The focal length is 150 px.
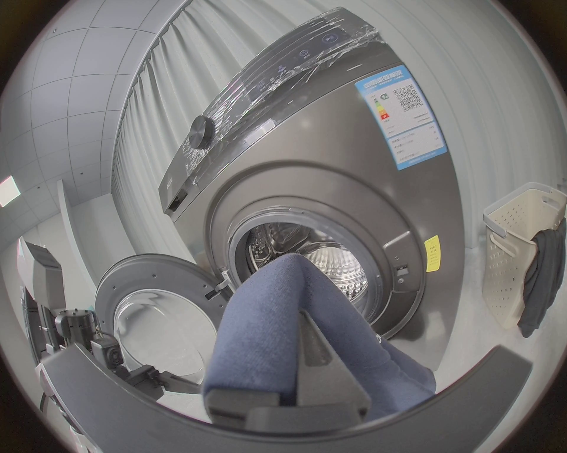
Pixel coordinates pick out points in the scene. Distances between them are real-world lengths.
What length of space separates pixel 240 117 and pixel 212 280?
36.0 cm

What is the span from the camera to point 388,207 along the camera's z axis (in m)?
0.165

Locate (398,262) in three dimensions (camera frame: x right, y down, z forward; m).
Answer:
(0.163, 0.052, 0.184)

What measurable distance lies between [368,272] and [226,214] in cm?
27.2

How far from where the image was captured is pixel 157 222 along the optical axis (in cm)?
148.6

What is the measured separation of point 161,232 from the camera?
1.539 meters

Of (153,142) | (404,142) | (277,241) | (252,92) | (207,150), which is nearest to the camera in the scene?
(404,142)

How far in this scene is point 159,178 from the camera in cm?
117.5

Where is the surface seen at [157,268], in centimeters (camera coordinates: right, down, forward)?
(-30.1, 10.1, 29.5)

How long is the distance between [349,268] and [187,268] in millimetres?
516

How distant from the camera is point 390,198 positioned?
0.158 m

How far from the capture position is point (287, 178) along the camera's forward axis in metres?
0.210

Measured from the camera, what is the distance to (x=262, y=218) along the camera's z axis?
24.8 centimetres

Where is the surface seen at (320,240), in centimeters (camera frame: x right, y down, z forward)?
(13.6, 5.2, 55.8)

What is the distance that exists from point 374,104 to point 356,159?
67 millimetres

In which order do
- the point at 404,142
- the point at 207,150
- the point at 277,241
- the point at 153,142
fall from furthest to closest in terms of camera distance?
1. the point at 153,142
2. the point at 277,241
3. the point at 207,150
4. the point at 404,142

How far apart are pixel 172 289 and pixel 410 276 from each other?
1.581 feet

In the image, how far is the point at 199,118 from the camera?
20.5cm

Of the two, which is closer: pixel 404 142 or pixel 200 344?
pixel 404 142

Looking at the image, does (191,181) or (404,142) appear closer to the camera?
(404,142)

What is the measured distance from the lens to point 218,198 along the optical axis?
0.912 ft

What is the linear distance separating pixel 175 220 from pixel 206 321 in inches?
11.33

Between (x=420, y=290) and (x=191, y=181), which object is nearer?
(x=420, y=290)
